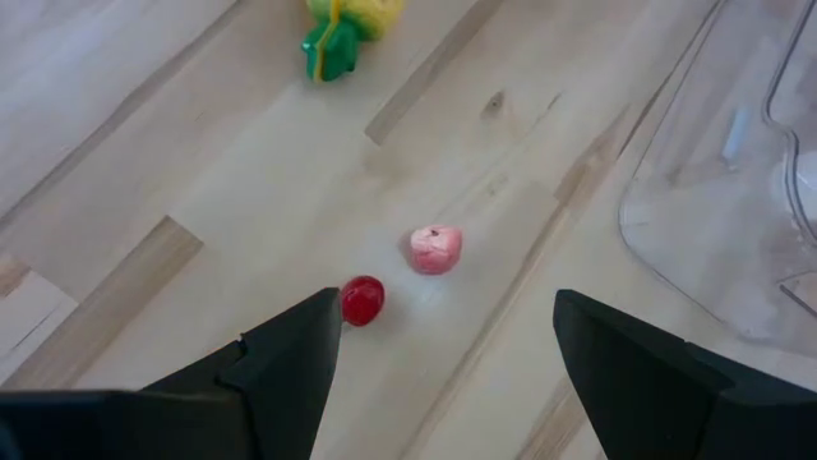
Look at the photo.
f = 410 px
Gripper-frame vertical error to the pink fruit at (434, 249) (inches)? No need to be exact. 1in down
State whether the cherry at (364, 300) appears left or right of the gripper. left
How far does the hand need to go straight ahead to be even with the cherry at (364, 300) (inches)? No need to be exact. 3in
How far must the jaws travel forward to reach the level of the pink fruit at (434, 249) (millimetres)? 96mm
